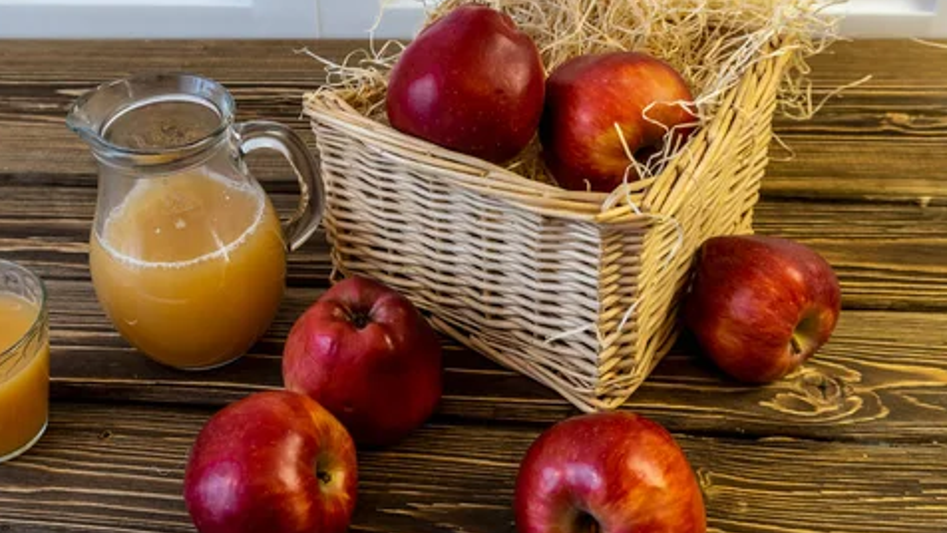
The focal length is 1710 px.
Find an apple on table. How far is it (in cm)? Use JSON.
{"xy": [611, 508], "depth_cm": 66.1}
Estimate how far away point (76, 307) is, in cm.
84.0
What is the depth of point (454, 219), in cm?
75.3
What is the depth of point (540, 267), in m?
0.732
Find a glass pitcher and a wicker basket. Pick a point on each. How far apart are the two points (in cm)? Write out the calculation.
Glass pitcher: at (188, 217), depth ≈ 75.2 cm
Wicker basket: at (544, 239), depth ≈ 72.0 cm
Difference in the image plane ≈ 15.4 cm
Depth difference = 75.2 − 72.0 = 3.2 cm
Straight-line distance = √(difference in the image plane² + depth difference²) = √(15.4² + 3.2²) = 15.7 cm
